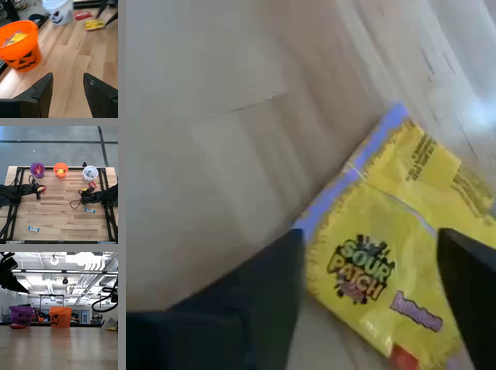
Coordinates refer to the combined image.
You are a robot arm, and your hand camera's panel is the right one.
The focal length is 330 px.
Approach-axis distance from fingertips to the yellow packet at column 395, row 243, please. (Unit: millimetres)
About 12 mm along the axis.
